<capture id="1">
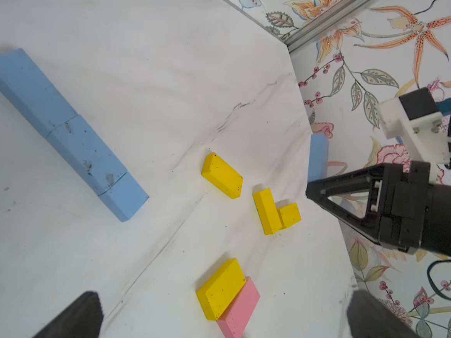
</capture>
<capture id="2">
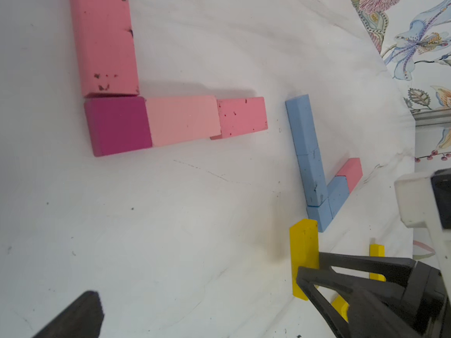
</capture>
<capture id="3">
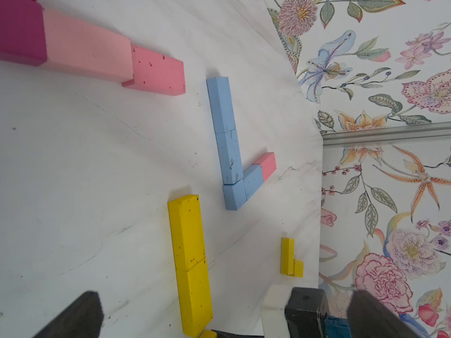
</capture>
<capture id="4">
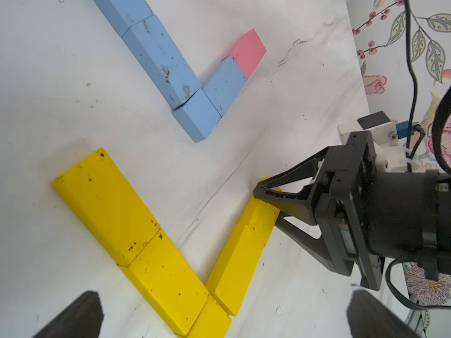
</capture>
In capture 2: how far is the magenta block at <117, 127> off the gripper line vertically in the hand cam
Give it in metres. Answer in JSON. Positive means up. {"up_m": 0.04}
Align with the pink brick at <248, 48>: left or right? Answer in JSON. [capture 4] {"result": "right"}
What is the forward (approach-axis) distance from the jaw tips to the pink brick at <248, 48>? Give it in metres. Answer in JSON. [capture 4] {"result_m": 0.23}
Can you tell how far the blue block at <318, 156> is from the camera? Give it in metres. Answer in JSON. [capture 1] {"result_m": 0.30}
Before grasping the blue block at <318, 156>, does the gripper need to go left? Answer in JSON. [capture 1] {"result": false}
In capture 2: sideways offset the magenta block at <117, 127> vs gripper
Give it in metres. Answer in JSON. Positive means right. {"right_m": -0.06}
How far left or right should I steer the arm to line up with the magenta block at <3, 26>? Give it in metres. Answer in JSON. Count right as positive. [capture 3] {"right_m": -0.11}
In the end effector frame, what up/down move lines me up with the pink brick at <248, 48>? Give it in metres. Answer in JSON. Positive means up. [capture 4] {"up_m": 0.06}
